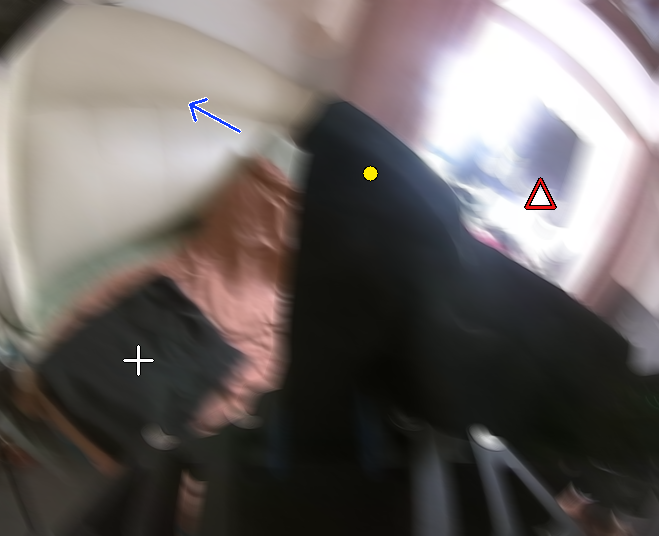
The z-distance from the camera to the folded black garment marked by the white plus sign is thirty-four centimetres.
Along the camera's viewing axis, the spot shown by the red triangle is one hundred seventy-two centimetres out.
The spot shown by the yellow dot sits eight centimetres from the camera.
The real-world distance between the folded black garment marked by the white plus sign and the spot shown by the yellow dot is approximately forty-four centimetres.
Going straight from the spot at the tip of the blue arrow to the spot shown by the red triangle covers two hundred forty centimetres.
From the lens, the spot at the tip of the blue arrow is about sixty-three centimetres away.
